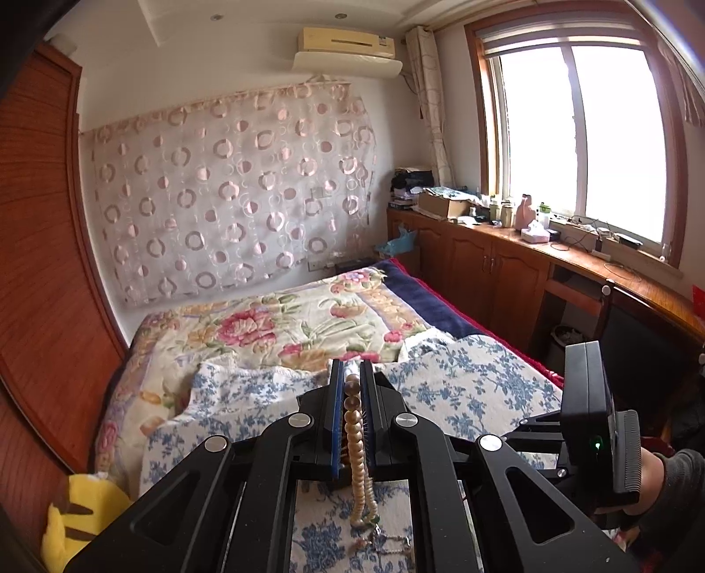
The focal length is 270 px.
- what is distance of pixel (x=327, y=161) to the camera
A) 3.0 ft
B) 6.3 ft
- B) 6.3 ft
- what is distance of pixel (x=543, y=458) to the camera
A) 0.5 ft
B) 0.3 ft
C) 0.8 ft
D) 1.4 ft
- C) 0.8 ft
- what is distance of pixel (x=502, y=133) to the camera
A) 4.9 ft
B) 2.8 ft
- A) 4.9 ft
- what is distance of pixel (x=129, y=214) to the camera
A) 7.3 ft
B) 4.6 ft
- B) 4.6 ft
- what is distance of pixel (x=421, y=184) to the camera
A) 3.7 ft
B) 6.7 ft
- B) 6.7 ft
- what is distance of pixel (x=335, y=211) to the camera
A) 3.6 ft
B) 25.5 ft
C) 6.9 ft
D) 13.2 ft
- C) 6.9 ft
- Estimate how far from the lens pixel (x=241, y=392) is.
A) 0.9 ft
B) 2.5 ft
C) 1.5 ft
- B) 2.5 ft
